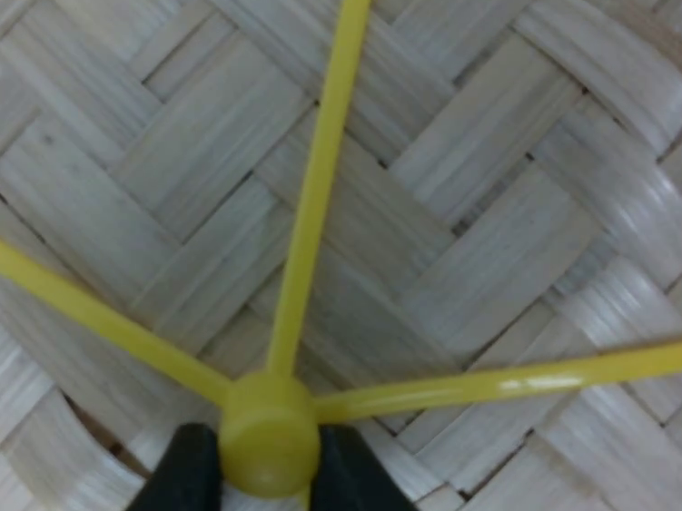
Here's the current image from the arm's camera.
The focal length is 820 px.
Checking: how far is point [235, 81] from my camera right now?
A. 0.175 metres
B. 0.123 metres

B.

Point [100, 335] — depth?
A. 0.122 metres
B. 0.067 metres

A.

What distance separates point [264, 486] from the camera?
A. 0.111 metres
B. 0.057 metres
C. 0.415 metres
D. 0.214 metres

A.

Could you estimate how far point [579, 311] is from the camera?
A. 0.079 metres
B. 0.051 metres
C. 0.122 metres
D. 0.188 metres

C.

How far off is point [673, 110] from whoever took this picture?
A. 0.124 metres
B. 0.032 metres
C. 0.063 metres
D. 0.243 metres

A.

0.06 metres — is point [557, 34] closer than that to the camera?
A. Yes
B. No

B.

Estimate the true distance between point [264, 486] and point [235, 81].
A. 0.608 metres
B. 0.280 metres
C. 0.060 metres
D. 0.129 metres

C.

